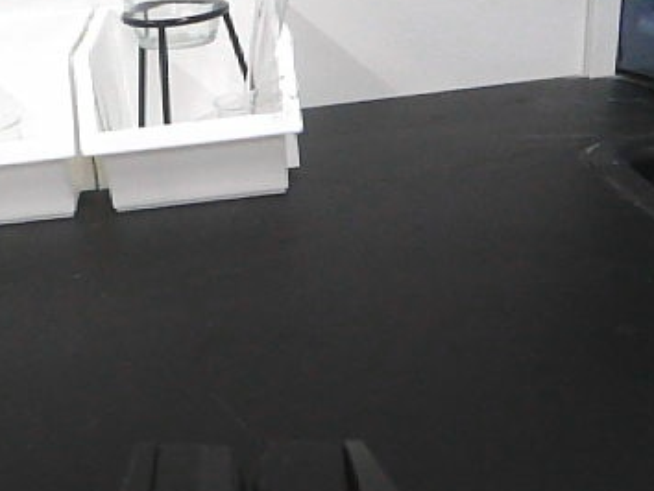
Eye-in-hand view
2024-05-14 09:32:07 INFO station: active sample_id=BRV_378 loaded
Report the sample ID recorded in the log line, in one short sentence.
The sample ID is BRV_378.
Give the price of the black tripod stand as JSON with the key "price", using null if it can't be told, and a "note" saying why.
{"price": null, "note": "The price can't be told from the photo."}
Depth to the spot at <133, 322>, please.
51 centimeters
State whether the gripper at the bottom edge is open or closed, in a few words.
Closed, or nearly so
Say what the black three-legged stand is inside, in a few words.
A white plastic tray
